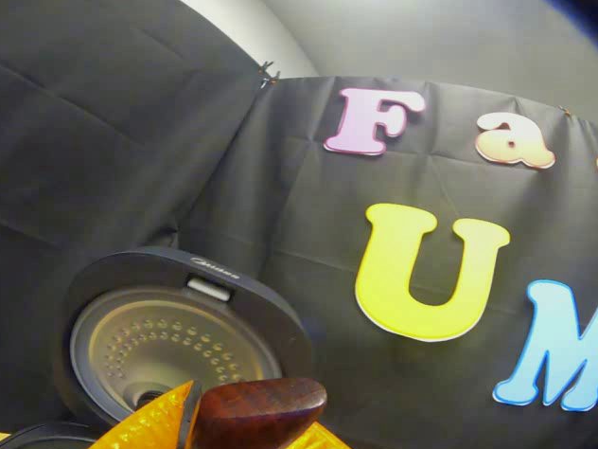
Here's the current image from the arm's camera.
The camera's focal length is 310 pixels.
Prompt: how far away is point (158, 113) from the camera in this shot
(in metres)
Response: Roughly 0.823 m from the viewpoint.

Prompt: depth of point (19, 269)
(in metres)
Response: The camera is 0.514 m from point (19, 269).

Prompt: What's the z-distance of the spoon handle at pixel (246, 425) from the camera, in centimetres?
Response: Maybe 5.6 cm.

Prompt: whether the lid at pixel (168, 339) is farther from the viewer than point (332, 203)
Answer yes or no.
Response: No

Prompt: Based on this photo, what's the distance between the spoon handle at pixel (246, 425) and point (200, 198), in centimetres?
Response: About 89.7 cm, straight-line.

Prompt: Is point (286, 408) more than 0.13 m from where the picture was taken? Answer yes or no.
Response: No

